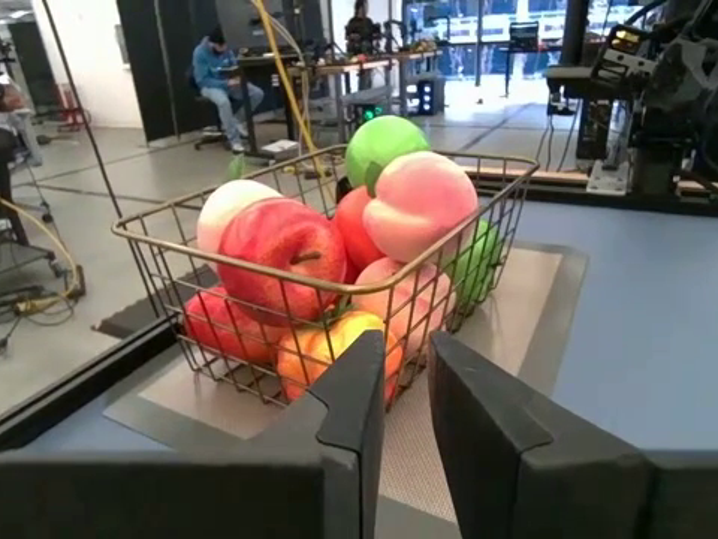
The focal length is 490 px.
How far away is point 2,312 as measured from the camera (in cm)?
219.2

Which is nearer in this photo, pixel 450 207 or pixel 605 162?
pixel 450 207

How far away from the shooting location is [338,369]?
8.4 cm

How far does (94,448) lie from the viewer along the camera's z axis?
0.314 metres

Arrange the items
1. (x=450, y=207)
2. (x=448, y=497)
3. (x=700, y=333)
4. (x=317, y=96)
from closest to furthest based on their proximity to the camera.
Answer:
(x=448, y=497)
(x=450, y=207)
(x=700, y=333)
(x=317, y=96)

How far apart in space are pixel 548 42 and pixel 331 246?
5.105 meters

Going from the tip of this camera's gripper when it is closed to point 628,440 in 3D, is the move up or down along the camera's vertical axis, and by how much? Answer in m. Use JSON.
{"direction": "down", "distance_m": 0.085}

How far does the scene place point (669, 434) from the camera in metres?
0.293

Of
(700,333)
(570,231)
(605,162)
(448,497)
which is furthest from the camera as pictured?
(605,162)

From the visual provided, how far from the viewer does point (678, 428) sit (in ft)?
0.976

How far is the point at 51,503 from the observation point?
36 millimetres

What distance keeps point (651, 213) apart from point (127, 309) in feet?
6.920

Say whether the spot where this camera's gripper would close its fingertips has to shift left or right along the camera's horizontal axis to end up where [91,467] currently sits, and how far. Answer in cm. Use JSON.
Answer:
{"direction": "left", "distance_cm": 3.1}

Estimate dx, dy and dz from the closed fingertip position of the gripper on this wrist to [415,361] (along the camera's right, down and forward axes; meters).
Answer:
(0.030, 0.047, 0.243)

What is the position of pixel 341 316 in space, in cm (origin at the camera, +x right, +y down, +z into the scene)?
(-1.1, 3.0, 31.3)

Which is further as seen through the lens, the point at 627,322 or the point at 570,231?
the point at 570,231

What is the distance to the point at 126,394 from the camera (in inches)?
14.22

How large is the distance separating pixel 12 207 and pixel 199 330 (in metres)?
2.760

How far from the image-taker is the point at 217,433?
0.320 meters

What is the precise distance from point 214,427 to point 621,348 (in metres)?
0.311

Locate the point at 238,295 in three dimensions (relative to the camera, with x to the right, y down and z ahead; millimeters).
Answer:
(-76, 17, 307)

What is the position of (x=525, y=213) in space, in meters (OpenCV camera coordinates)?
(0.228, -0.077, 0.661)

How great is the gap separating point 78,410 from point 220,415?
10.7 centimetres

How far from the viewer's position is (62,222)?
3327 millimetres

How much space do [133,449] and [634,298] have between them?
0.432m

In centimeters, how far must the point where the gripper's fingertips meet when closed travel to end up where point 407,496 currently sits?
18.9

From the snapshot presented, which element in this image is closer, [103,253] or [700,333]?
[700,333]
